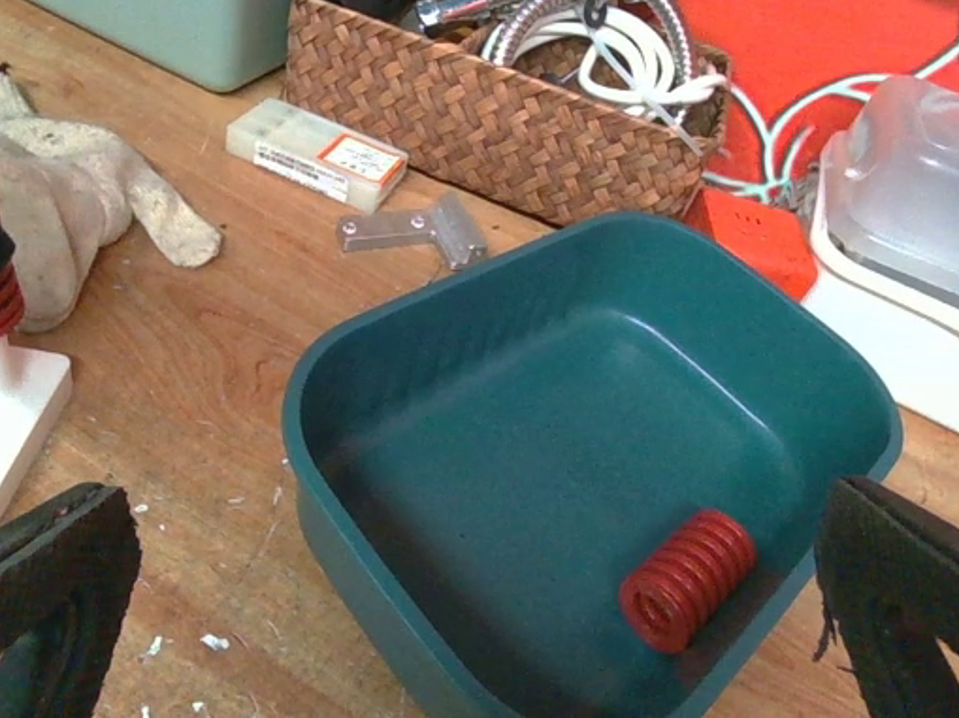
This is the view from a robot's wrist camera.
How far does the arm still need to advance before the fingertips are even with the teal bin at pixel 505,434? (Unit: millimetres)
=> 186 millimetres or so.
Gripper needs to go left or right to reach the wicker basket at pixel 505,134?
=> Right for the wicker basket at pixel 505,134.
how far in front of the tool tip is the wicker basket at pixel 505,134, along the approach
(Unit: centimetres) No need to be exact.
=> 34 centimetres ahead.
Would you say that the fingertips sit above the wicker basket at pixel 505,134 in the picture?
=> No.
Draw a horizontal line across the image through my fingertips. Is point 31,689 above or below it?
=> In the image, point 31,689 is below the fingertips.
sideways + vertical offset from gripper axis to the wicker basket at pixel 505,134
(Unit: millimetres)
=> The gripper should go 14 millimetres right and 51 millimetres down.
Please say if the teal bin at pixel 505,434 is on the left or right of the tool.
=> Right, I think.
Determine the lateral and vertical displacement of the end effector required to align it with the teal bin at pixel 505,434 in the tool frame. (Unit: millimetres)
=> The sideways and vertical offset from the gripper's axis to the teal bin at pixel 505,434 is 12 millimetres right and 142 millimetres down.
